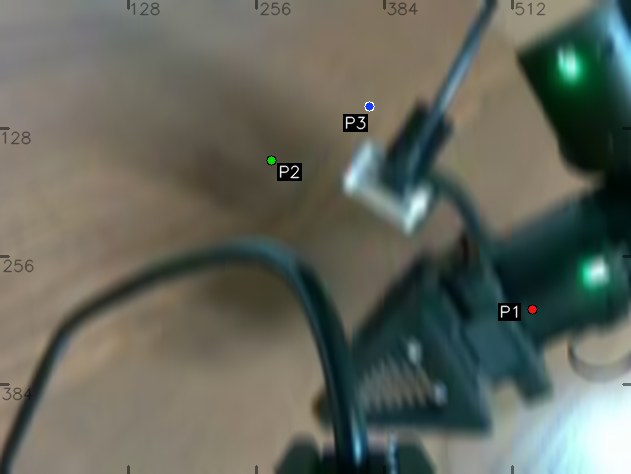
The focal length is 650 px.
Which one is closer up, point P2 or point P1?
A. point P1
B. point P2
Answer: A.
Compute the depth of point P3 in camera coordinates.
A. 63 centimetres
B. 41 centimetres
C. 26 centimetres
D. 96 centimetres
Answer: A.
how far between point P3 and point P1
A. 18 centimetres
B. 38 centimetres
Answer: B.
